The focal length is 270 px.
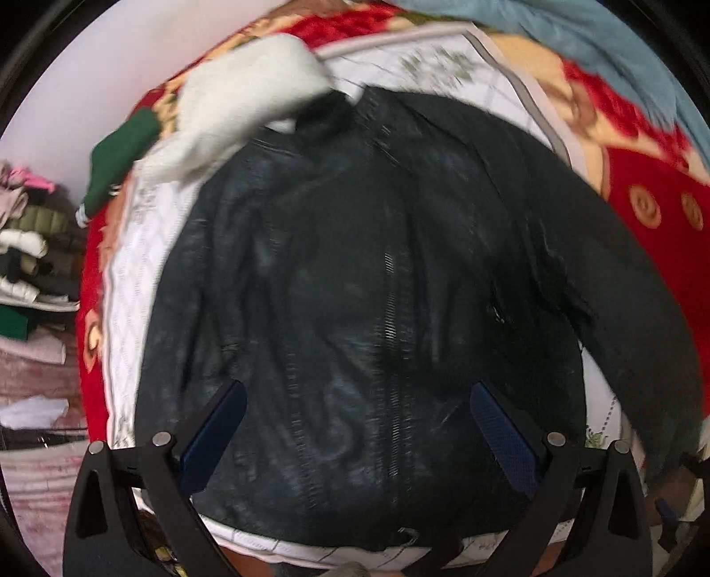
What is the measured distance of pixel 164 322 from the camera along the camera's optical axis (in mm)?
323

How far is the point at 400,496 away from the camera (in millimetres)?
201

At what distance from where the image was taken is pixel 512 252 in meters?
0.22

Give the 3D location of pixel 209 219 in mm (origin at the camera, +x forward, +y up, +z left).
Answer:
(323, 109, 205)

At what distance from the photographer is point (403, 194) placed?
266mm

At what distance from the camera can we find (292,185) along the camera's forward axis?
0.30 meters

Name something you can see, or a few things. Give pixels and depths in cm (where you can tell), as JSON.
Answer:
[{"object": "dark green garment", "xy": [120, 156]}, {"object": "red patterned blanket", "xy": [652, 195]}, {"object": "white folded garment", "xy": [253, 93], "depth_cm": 28.7}, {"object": "light blue cloth", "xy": [621, 45]}]

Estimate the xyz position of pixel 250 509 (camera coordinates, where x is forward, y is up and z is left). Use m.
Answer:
(0.236, -0.253, 0.131)

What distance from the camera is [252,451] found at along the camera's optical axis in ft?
0.83

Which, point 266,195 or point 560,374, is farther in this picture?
point 266,195

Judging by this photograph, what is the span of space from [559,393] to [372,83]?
458 mm

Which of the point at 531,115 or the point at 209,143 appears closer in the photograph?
the point at 531,115

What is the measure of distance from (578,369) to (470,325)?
123 mm

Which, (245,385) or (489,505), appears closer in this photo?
(489,505)

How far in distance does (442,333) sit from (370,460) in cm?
13.3

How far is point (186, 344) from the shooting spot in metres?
0.30

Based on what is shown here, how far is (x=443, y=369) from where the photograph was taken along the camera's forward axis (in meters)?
0.22

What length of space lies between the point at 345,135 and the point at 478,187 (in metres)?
0.17
